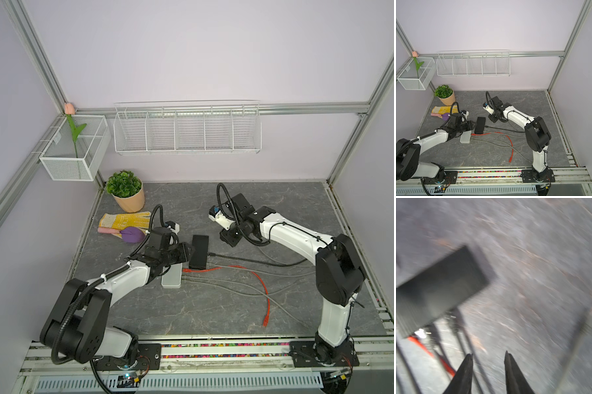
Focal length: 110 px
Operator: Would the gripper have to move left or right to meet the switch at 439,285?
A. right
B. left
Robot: B
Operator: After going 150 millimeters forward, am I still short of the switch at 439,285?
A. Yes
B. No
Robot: B
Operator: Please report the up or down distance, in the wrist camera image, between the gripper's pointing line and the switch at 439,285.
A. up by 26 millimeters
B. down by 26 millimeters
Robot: A
